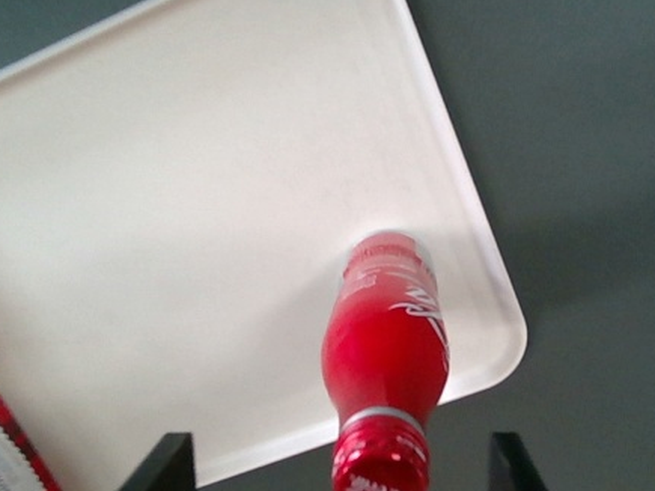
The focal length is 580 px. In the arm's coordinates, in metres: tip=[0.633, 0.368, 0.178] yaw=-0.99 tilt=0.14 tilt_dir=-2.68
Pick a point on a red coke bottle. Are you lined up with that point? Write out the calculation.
Red coke bottle: at (383, 357)
Going straight down, the gripper lands at: (344, 375)
Error right in the image: about 0.012 m
Error up in the image: about 0.004 m
Image right, in the arm's axes = (cos(yaw), sin(yaw)) = (cos(-0.99), sin(-0.99)) = (0.549, -0.836)
Image up, in the arm's axes = (-sin(yaw), cos(yaw)) = (0.836, 0.549)
Move = error right * image right + error up * image up = 0.012 * (0.549, -0.836) + 0.004 * (0.836, 0.549) = (0.010, -0.008) m
Target = tip + move = (0.633, 0.368) + (0.010, -0.008) = (0.643, 0.360) m
Distance to move = sqrt(0.010^2 + (-0.008)^2) = 0.013 m
Lined up (within 0.02 m)? 0.013 < 0.02, so yes
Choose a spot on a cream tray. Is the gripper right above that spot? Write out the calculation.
Cream tray: at (155, 205)
Going straight down, the gripper lands at: (344, 375)
Error right in the image: about -0.115 m
Error up in the image: about 0.034 m
Image right, in the arm's axes = (cos(yaw), sin(yaw)) = (cos(-0.99), sin(-0.99)) = (0.549, -0.836)
Image up, in the arm's axes = (-sin(yaw), cos(yaw)) = (0.836, 0.549)
Move = error right * image right + error up * image up = -0.115 * (0.549, -0.836) + 0.034 * (0.836, 0.549) = (-0.035, 0.115) m
Target = tip + move = (0.633, 0.368) + (-0.035, 0.115) = (0.598, 0.483) m
Distance to move = sqrt((-0.035)^2 + 0.115^2) = 0.120 m
Lined up (within 0.02 m)? 0.120 >= 0.02, so no
